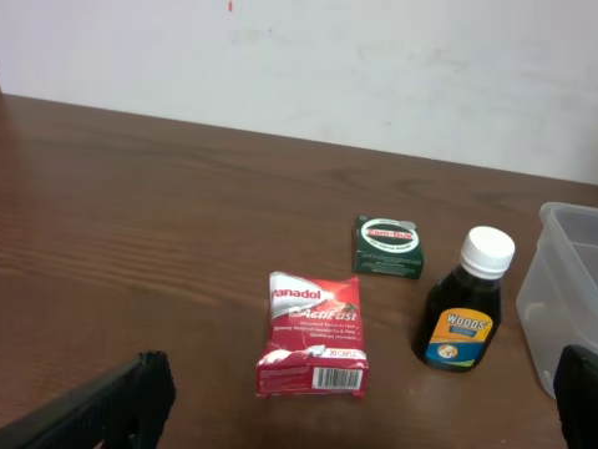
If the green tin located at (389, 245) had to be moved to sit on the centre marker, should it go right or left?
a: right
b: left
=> b
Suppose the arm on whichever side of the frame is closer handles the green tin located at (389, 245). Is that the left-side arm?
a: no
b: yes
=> a
